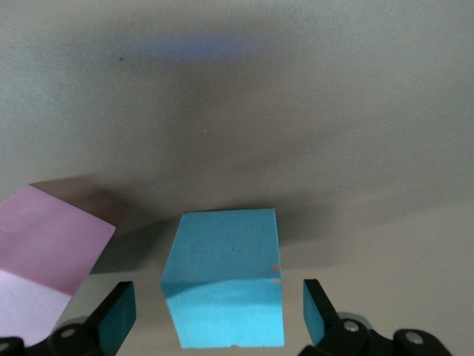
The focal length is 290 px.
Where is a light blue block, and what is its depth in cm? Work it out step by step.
Pixel: (221, 279)
Edges: (161, 283), (280, 277)
Apparent size = sqrt((280 - 161)^2 + (283 - 277)^2) = 119 px
Physical size ≈ 5.9 cm
Depth = focal length * physical size / apparent size = 290 * 5.9 / 119 = 14.4 cm
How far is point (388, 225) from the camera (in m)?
0.191
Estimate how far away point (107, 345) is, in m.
0.116
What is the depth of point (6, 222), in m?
0.162
